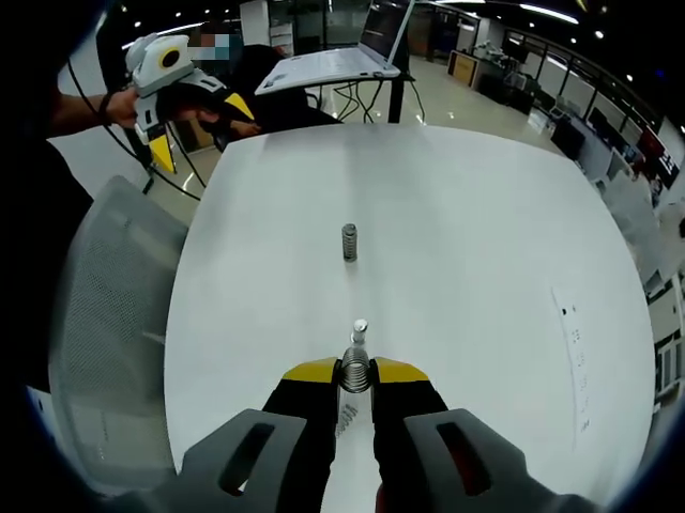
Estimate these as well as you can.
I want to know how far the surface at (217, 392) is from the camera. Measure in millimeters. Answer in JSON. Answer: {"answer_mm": 190}
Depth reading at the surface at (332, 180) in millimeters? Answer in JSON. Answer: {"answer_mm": 348}
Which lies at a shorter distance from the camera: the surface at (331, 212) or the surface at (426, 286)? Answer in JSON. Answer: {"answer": "surface at (426, 286)"}
